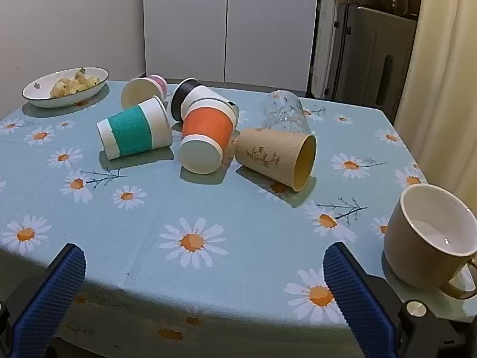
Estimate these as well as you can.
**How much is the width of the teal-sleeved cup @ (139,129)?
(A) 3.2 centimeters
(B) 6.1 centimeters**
B

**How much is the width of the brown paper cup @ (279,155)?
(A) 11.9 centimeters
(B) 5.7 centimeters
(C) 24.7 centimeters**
B

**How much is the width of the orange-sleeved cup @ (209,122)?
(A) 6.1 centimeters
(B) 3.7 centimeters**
A

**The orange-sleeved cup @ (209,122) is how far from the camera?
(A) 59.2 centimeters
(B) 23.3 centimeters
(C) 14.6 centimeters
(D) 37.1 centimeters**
D

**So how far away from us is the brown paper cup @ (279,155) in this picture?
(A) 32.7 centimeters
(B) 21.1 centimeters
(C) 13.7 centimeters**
A

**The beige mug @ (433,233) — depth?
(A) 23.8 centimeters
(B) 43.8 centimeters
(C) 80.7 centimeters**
A

